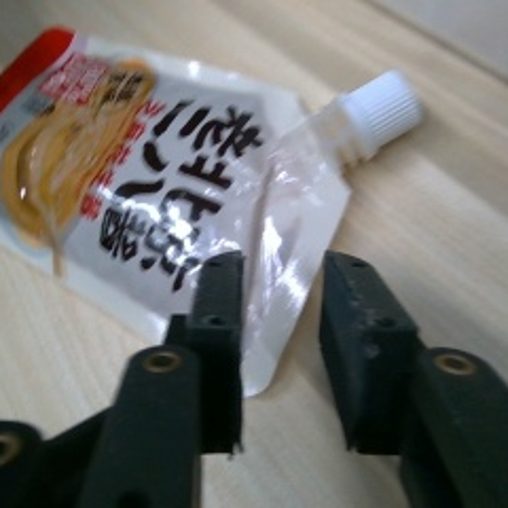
The white screw cap is roughly 0.8 inches across.
From the lens, the packet is about 5.7 inches away.
